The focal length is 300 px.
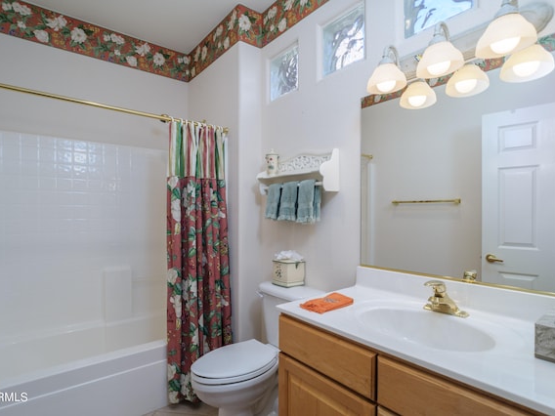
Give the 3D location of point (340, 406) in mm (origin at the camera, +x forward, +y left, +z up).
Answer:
(970, -204, -645)

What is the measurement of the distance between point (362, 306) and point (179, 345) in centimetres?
124

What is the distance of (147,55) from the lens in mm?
2623

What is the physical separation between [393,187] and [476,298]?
1.88ft

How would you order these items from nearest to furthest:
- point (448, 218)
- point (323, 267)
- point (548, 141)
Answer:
1. point (548, 141)
2. point (448, 218)
3. point (323, 267)

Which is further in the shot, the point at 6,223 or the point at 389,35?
the point at 6,223

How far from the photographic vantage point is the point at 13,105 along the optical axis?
2082 mm

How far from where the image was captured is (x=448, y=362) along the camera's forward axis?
29.9 inches

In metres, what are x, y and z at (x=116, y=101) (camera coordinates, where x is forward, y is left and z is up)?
(2.50, 1.37, 0.91)

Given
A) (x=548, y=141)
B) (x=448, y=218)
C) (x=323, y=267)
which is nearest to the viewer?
(x=548, y=141)

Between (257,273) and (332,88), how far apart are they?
52.4 inches

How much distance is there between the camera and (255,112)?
7.16ft

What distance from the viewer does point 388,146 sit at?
148 centimetres

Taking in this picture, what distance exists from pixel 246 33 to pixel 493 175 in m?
1.83

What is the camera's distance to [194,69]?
2.73 m

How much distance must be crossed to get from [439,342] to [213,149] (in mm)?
1674

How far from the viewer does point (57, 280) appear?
2.17m

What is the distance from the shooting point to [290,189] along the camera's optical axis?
1.78 m

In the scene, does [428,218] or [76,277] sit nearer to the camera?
[428,218]

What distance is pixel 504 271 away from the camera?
1116 millimetres

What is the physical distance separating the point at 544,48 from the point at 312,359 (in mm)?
1334

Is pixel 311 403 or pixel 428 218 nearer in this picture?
pixel 311 403

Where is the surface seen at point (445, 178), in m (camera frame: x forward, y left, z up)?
(1.28, -0.71, 0.13)
